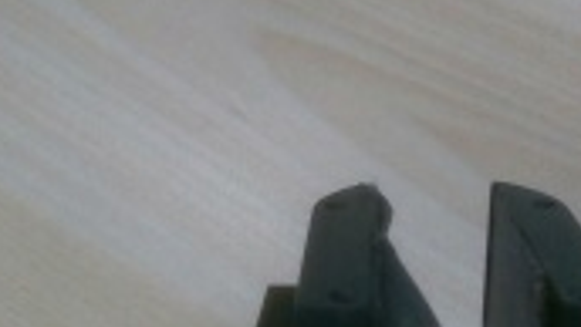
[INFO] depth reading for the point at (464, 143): 16 cm
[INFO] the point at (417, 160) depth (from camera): 16 cm
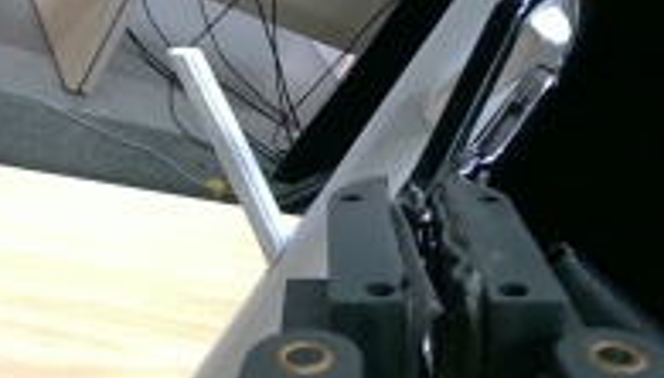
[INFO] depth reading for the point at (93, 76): 148 cm
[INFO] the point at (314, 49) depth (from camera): 207 cm
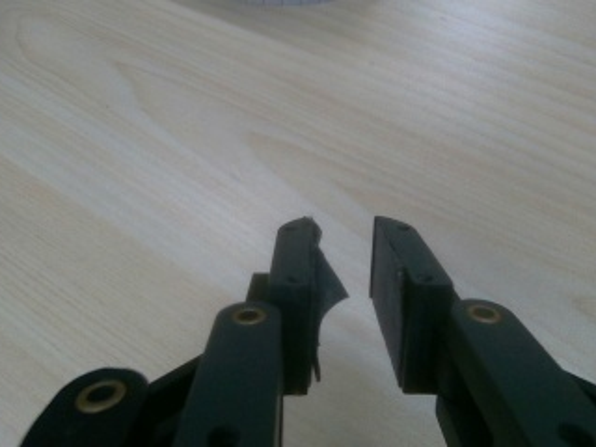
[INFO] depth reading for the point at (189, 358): 14 cm
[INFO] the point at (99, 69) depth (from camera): 20 cm
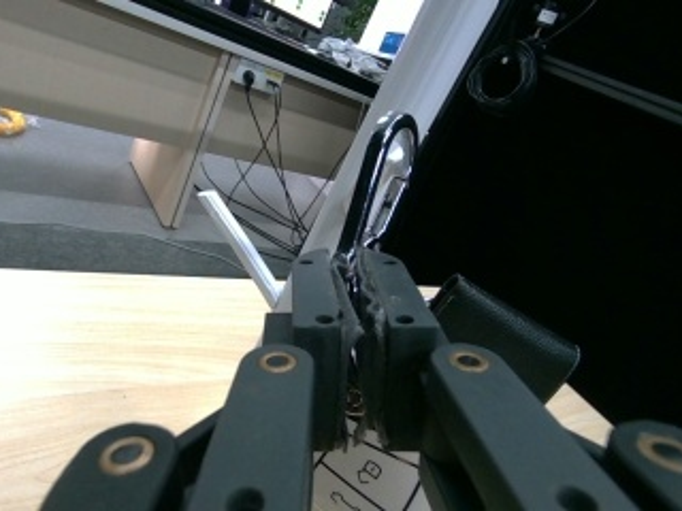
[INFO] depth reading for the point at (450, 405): 7 cm
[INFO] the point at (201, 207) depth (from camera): 174 cm
